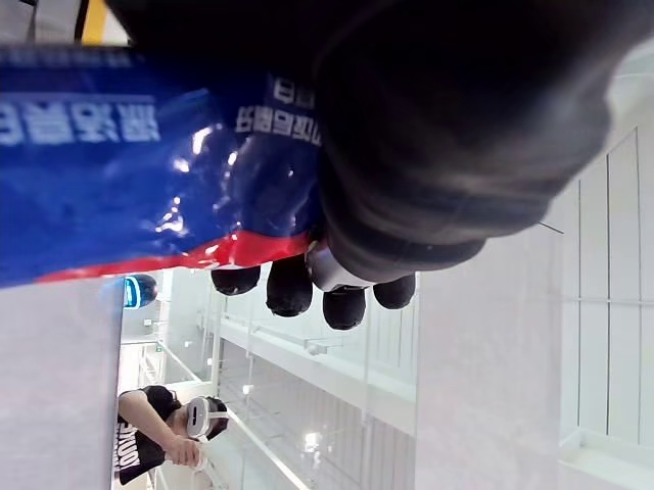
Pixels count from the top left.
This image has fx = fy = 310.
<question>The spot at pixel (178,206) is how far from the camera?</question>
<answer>Depth: 7.2 cm.</answer>
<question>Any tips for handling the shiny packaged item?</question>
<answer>Grip it gently but securely, since the glossy surface looks slippery and squeezing could deform it.</answer>
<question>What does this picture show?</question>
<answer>It shows a close-up of a black robotic hand with a glossy blue and red package, with a person in a white headset in the background of a bright white room.</answer>
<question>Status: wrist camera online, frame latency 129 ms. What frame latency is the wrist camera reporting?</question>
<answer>The reported frame latency is 129 ms.</answer>
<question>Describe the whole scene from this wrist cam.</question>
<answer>A black gripper hand fills the top of the frame, next to a shiny blue package with a red edge and white lettering. Below, black fingertips stick out in front of a bright white indoor space. At the lower left, a person in a black T-shirt is wearing a white headset, and the view looks rotated.</answer>
